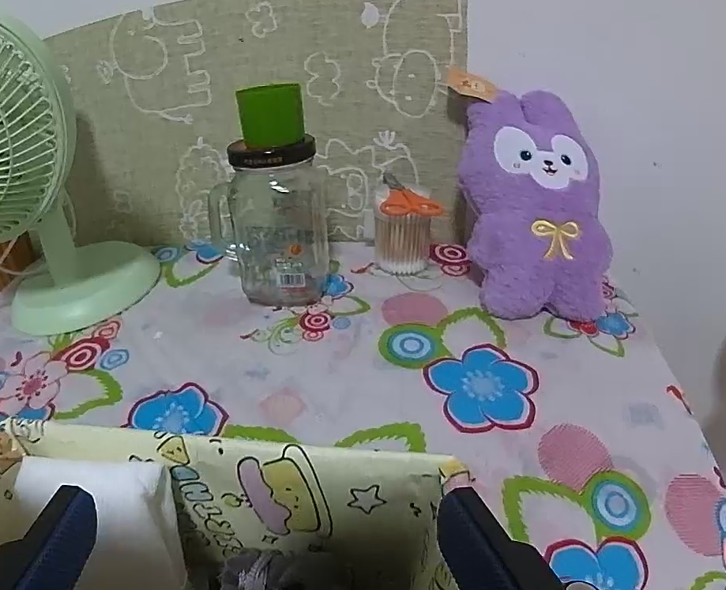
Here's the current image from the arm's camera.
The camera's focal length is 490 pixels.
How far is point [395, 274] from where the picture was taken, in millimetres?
470 millimetres
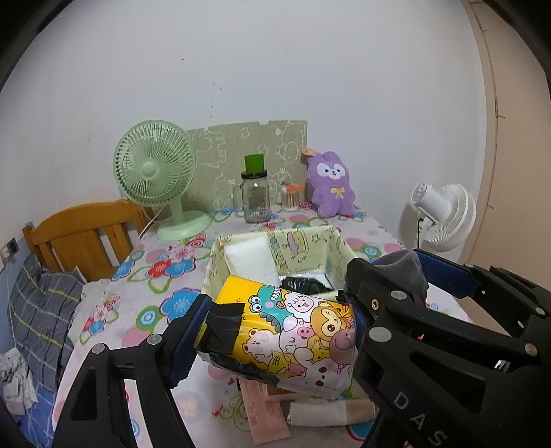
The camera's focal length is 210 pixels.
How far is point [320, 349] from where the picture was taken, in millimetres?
86 millimetres
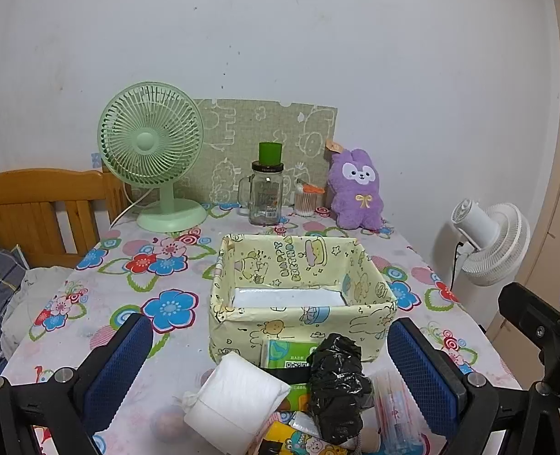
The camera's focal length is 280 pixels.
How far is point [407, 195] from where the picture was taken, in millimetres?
809 millimetres
